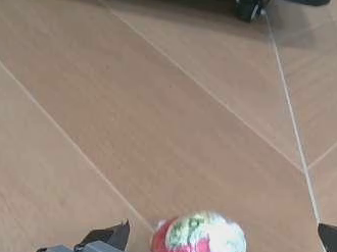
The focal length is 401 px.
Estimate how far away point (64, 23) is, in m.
0.395
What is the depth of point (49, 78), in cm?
33.7
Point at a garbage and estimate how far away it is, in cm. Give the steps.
Position in the image: (198, 240)
Opposite edges: (153, 238), (245, 238)
Span in pixels = 245 - 153 = 92 px
Real span ~ 5.2 cm
Distance = focal length * real span / span in pixels = 401 * 5.2 / 92 = 22.7 cm
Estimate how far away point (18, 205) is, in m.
0.253
